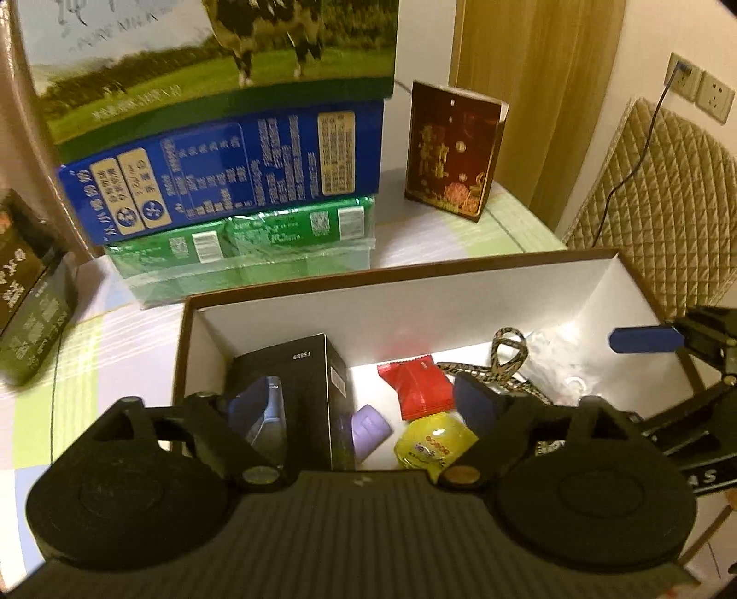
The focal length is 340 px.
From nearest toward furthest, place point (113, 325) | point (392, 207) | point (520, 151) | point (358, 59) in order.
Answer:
1. point (358, 59)
2. point (113, 325)
3. point (392, 207)
4. point (520, 151)

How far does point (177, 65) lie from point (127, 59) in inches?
1.55

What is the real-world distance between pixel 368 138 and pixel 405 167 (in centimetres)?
26.6

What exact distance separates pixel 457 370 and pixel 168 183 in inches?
11.50

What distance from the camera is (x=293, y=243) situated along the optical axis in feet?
0.993

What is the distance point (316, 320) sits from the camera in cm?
23.6

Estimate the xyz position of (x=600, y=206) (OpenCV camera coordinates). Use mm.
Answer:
(571, -209, 661)

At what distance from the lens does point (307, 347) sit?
0.783 feet

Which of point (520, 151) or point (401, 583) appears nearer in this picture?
point (401, 583)

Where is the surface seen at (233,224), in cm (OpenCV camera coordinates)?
(-11.3, -6.0, 28.2)

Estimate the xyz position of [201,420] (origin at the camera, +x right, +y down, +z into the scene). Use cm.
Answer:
(-4.3, 3.4, 8.1)

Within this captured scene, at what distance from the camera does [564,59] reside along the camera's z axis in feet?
1.502

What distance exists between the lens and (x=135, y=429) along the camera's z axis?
7.0 centimetres

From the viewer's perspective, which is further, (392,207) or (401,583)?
(392,207)

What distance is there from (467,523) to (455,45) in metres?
0.536

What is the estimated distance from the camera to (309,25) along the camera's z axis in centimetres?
16.8

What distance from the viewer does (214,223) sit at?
27.7 cm

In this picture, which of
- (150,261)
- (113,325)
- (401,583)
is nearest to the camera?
(401,583)

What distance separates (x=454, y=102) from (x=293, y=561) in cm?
37.7

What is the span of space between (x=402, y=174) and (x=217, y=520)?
0.506 metres

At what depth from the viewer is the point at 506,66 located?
43.4 centimetres

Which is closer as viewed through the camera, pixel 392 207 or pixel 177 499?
pixel 177 499

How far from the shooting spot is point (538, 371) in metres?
0.268
